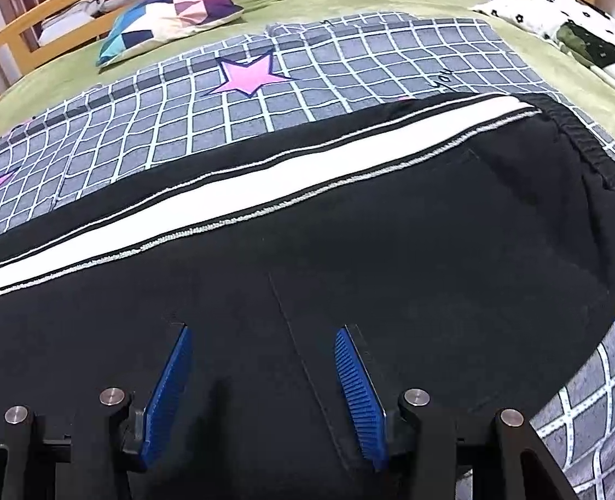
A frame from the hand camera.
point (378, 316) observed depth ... 0.176 m
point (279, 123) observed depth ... 0.331 m
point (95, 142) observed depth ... 0.365 m
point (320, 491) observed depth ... 0.123 m
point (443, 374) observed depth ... 0.153 m
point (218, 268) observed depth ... 0.208 m
